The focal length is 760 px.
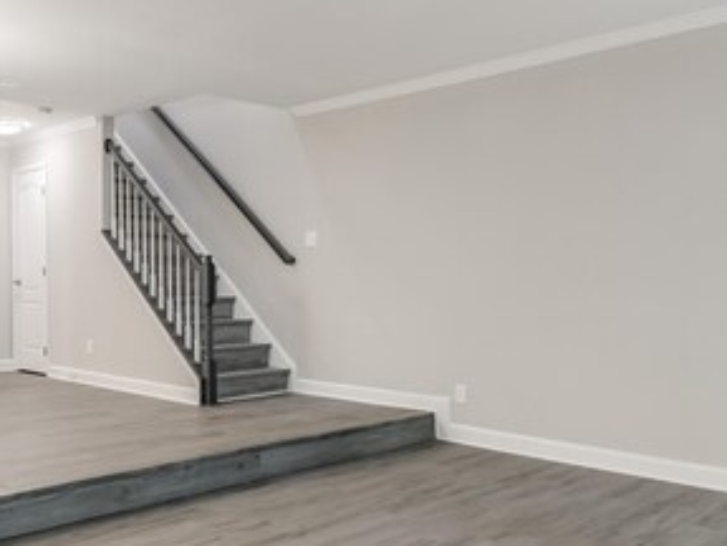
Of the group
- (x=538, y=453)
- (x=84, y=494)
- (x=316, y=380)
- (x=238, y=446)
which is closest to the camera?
(x=84, y=494)

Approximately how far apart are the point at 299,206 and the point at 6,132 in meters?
3.35

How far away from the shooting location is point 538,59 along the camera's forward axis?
17.2 ft

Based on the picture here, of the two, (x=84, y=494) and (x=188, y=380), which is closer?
(x=84, y=494)

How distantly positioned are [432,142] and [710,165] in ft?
5.97

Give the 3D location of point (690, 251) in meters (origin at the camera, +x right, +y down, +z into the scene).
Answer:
(1.80, -0.11, 4.74)

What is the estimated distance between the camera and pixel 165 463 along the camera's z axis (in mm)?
3901

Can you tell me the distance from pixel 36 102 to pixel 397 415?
391 cm

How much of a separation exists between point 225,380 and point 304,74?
241 cm

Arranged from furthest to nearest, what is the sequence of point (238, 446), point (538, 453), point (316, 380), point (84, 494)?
point (316, 380) > point (538, 453) > point (238, 446) > point (84, 494)

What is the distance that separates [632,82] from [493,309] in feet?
5.35

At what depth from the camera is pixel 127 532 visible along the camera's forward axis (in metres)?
3.42

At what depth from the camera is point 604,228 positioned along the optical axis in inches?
198

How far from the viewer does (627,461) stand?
4.90 m

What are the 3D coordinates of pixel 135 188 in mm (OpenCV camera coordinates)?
(-2157, -788, 6939)

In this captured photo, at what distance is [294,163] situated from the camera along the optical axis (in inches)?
260

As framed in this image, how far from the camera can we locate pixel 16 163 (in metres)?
7.83

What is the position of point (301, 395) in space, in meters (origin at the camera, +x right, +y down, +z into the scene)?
(-0.55, 1.04, 6.40)

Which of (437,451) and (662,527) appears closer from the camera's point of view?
(662,527)

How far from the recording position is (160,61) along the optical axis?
5.04m

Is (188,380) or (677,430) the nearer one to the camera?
(677,430)

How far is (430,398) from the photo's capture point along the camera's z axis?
5.73 m

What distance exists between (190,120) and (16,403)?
3208 millimetres
